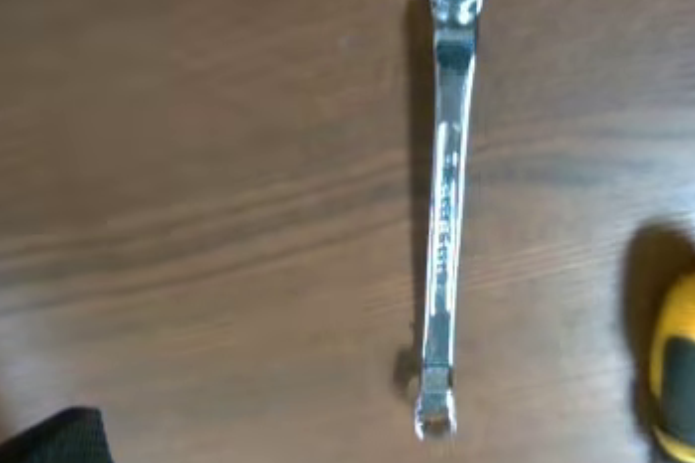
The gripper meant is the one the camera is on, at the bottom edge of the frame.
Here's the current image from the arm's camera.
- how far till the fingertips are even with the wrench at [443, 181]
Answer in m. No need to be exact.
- 0.12 m in the pointing direction.
